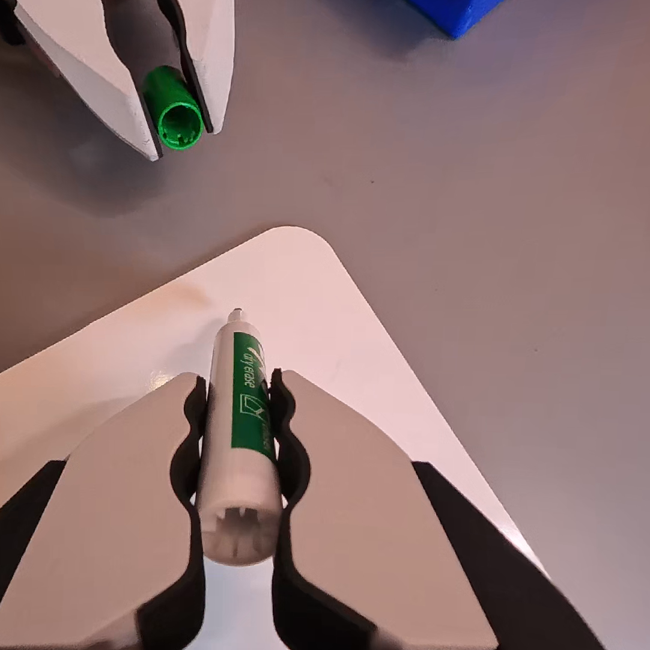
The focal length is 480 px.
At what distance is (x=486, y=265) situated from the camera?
0.783 ft

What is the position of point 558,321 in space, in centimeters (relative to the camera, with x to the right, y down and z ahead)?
(9.7, 0.3, 23.5)

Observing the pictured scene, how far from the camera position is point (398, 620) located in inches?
2.45

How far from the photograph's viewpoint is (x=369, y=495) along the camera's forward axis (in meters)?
0.09

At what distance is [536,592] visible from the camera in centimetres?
7.0

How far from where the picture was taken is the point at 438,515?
0.270 ft

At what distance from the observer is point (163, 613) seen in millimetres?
59

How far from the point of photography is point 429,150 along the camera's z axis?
0.26 metres

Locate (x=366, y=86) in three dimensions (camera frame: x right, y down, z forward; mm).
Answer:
(15, -109, 264)

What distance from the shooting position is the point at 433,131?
26.0 cm

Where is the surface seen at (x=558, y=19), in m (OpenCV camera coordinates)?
(0.109, -0.144, 0.296)

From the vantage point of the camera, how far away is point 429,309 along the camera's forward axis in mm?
226
